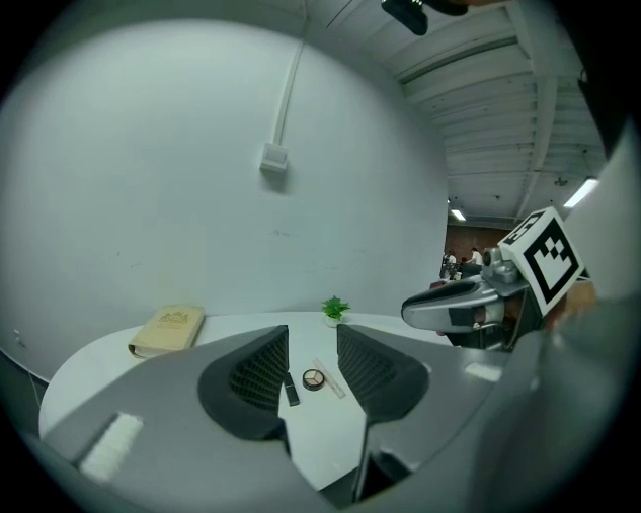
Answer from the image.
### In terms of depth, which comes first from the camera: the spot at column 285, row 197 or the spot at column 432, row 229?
The spot at column 285, row 197.

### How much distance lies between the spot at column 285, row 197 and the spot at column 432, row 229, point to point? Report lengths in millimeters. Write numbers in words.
One thousand three hundred ninety-three millimetres.

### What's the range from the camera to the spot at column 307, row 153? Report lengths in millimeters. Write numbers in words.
Five hundred forty-one millimetres.

